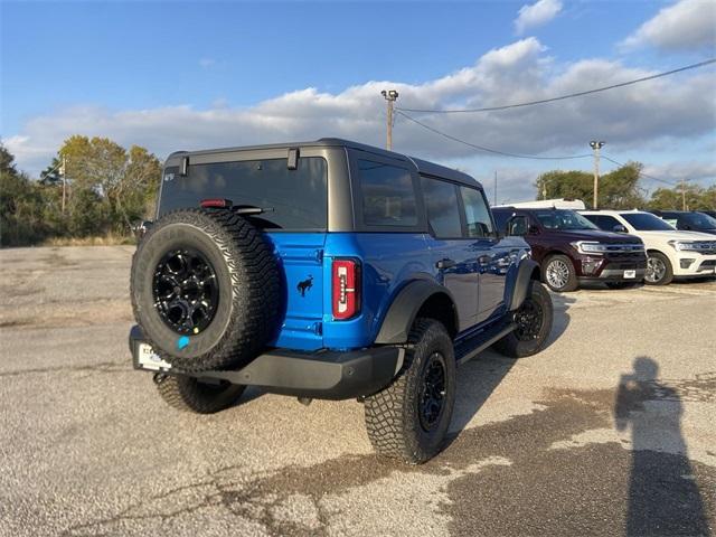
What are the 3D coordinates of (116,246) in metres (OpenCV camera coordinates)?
(-14.18, -1.28, 31.61)

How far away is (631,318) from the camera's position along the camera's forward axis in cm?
835

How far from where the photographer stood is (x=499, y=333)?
5.04 meters

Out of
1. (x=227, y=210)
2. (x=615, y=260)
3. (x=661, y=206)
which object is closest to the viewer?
(x=227, y=210)

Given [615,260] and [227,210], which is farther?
[615,260]

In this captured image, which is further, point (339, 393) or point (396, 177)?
point (396, 177)

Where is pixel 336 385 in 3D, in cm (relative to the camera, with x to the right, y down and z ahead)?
(-12, 62, 287)

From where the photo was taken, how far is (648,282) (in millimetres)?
12906

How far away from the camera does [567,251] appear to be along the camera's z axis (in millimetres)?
11141

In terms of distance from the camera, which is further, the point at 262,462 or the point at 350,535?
the point at 262,462

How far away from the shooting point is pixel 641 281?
471 inches

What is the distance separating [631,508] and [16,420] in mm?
4213

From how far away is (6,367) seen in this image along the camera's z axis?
556 cm

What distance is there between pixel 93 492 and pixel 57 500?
0.57 ft

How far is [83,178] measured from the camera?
48594mm

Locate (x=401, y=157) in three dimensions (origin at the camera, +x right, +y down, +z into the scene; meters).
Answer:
(0.31, -0.80, 3.88)

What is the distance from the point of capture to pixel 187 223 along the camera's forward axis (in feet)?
9.72

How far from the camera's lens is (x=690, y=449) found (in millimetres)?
3562

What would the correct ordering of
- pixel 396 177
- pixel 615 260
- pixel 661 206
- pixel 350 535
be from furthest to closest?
pixel 661 206 → pixel 615 260 → pixel 396 177 → pixel 350 535

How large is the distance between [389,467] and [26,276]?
14.0 meters

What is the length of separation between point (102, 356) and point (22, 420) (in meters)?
2.01

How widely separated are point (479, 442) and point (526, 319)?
9.32 feet

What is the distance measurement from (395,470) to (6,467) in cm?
238
